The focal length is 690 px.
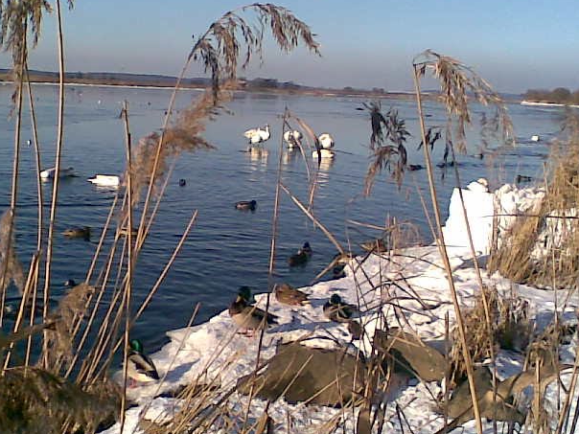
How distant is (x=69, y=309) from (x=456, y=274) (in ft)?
23.7

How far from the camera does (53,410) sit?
1.00 meters

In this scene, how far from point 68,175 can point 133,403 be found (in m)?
12.7

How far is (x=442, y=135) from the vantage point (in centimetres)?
179

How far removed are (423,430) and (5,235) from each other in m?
2.88

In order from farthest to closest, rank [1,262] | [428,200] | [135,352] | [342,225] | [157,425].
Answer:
[428,200], [342,225], [135,352], [157,425], [1,262]

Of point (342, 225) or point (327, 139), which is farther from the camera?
point (327, 139)

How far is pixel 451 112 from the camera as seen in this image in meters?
1.56

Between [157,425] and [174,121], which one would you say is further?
[157,425]

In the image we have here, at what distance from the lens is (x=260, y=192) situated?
17819 millimetres

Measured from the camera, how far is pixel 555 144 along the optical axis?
30.0 ft

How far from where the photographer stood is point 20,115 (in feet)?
6.14

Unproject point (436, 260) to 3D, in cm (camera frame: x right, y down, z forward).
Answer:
(195, 57, 928)

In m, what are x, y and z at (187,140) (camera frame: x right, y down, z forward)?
(-0.30, -0.22, 2.03)

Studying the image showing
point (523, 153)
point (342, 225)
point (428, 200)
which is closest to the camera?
point (342, 225)

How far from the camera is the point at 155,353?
281 inches

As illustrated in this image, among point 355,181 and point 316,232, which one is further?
point 355,181

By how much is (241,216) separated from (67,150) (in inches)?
346

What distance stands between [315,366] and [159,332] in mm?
3580

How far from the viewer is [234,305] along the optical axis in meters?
7.17

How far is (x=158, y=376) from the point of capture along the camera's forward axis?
5.68m

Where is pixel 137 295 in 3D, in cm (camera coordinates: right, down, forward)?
(-185, 96, 834)

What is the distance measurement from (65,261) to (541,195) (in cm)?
695
